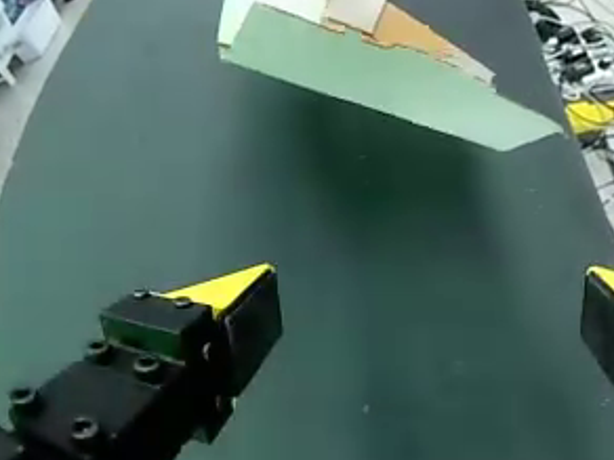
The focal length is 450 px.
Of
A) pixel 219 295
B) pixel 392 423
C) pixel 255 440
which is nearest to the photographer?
pixel 219 295

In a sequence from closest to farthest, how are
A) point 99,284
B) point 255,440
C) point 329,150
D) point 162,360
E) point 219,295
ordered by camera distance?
1. point 162,360
2. point 219,295
3. point 255,440
4. point 329,150
5. point 99,284

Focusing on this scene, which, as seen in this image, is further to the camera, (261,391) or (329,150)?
(329,150)

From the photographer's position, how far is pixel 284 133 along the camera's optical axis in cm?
37.3

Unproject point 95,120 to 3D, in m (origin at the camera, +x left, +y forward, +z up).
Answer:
(0.266, 0.494, 0.112)

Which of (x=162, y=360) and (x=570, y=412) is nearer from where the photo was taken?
(x=162, y=360)

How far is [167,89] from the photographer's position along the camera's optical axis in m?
0.46

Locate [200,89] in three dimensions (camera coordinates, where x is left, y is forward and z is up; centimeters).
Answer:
(11.6, 44.0, 13.8)

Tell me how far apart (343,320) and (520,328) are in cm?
11.2

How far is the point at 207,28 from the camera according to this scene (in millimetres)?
488

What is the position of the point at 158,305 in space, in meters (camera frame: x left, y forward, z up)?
(0.036, 0.103, -0.019)

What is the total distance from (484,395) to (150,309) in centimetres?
21.2

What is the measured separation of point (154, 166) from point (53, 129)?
0.24 meters

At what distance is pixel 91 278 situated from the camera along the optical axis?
0.39 metres

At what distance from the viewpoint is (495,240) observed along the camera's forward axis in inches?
10.73

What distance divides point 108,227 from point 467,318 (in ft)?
1.08

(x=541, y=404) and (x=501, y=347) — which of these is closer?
(x=541, y=404)

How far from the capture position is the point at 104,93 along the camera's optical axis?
0.51 m

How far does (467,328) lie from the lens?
0.26 metres

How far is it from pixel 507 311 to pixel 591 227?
0.08 m

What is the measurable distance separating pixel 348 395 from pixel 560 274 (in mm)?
155

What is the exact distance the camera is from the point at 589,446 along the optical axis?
20.2 centimetres

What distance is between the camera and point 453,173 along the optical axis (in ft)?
0.99
